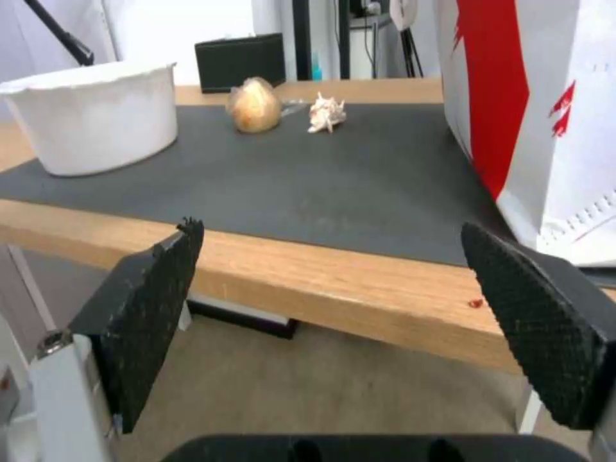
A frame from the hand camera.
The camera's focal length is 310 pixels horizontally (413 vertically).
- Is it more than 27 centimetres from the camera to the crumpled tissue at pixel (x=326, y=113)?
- yes
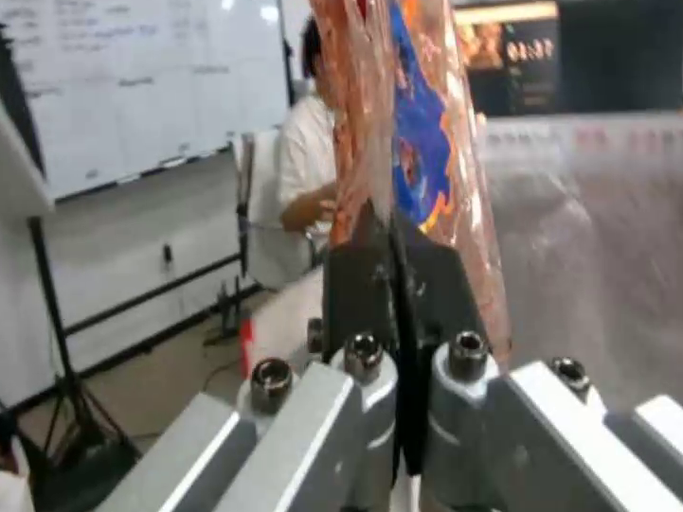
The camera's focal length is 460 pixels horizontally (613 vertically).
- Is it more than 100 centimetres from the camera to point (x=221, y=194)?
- yes
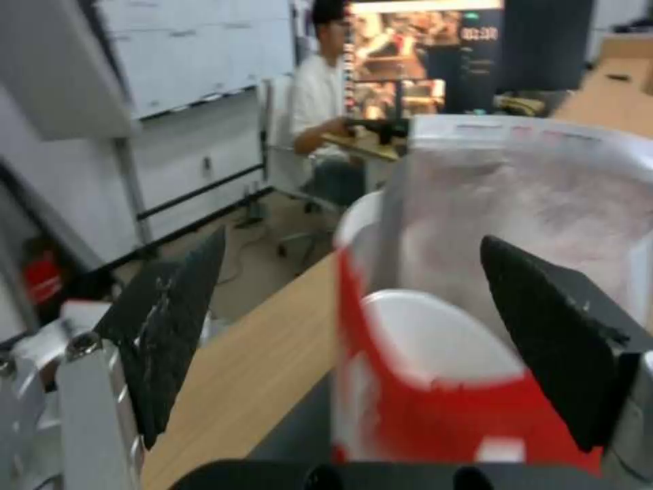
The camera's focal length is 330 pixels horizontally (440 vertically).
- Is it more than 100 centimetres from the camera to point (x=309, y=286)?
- no
